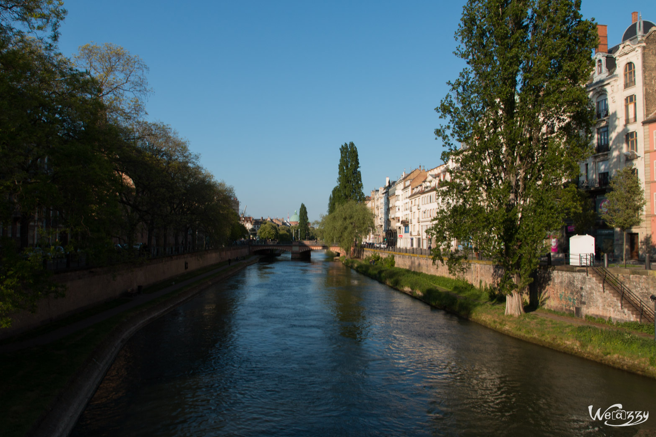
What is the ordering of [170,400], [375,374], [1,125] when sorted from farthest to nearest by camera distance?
[375,374] → [170,400] → [1,125]

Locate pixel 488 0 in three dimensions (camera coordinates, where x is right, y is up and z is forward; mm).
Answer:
(9173, 12438, 25101)

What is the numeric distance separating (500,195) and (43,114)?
21579 millimetres

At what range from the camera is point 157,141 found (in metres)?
40.4

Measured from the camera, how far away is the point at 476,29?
26.0 metres

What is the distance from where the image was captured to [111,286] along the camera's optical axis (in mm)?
30938

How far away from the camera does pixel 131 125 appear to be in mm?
32988

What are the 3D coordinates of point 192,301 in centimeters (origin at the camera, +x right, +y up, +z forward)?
(-1192, -733, 3879)

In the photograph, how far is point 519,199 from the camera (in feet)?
83.8

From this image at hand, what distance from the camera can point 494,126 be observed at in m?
25.3

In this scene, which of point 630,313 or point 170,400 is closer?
point 170,400

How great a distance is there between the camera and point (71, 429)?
13344mm

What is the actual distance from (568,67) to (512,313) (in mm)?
13950

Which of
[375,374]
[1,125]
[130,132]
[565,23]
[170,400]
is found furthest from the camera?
[130,132]

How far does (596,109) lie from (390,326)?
2557 cm

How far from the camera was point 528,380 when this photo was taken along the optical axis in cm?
1791

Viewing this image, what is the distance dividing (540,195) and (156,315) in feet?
83.1

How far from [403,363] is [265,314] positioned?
49.1 ft

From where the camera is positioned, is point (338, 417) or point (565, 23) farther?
point (565, 23)

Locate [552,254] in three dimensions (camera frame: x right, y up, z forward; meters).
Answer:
(20.17, -3.29, 39.68)

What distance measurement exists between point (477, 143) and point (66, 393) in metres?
22.8

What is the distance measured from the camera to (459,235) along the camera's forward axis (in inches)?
986
